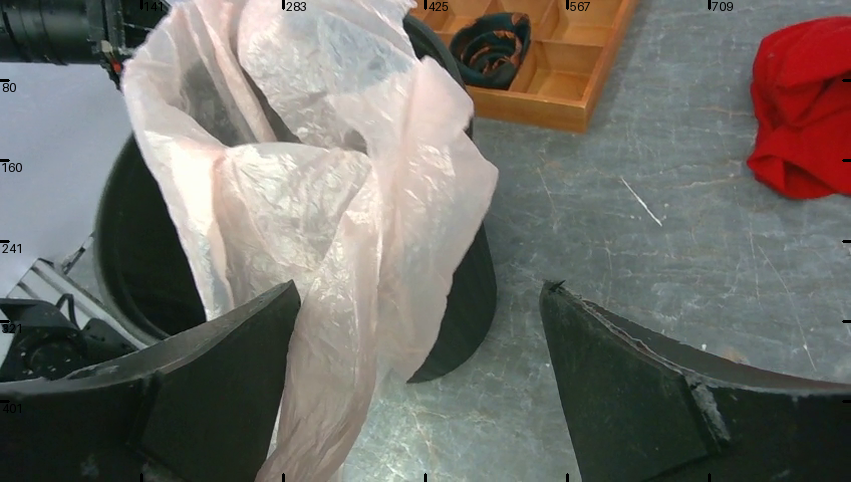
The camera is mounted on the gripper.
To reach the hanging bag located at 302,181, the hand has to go left.
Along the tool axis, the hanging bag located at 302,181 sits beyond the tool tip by 4.1 cm.
